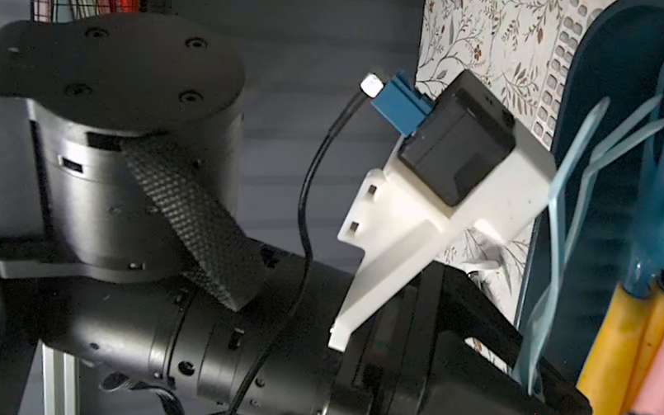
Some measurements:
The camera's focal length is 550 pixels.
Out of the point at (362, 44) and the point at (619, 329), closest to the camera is the point at (619, 329).
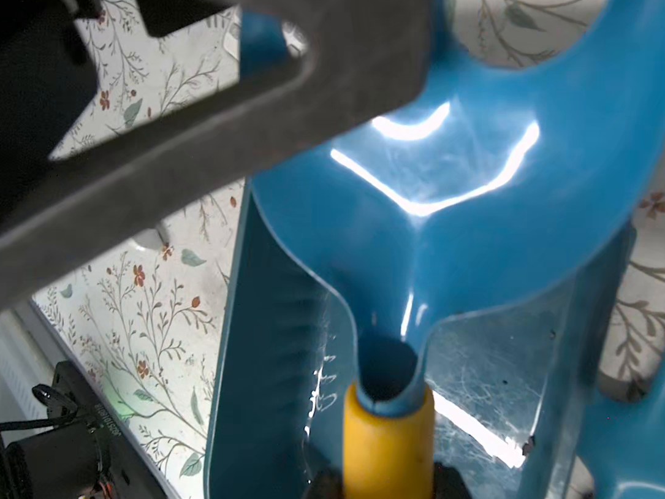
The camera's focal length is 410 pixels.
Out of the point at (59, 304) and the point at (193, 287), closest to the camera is the point at (193, 287).
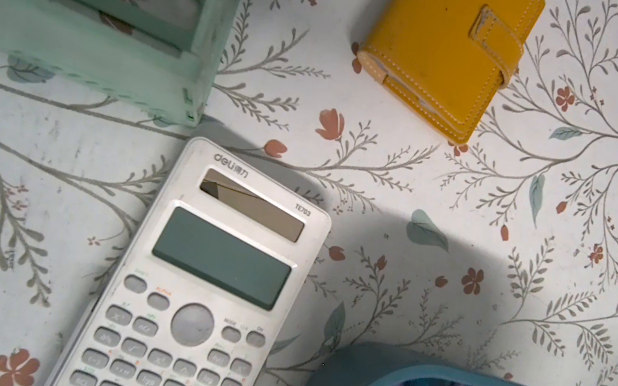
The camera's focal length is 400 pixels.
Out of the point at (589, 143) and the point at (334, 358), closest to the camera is the point at (334, 358).
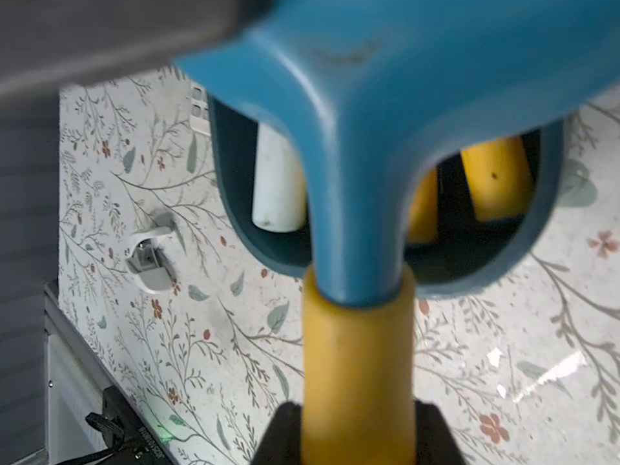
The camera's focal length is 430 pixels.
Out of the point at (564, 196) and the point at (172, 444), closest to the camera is the point at (564, 196).
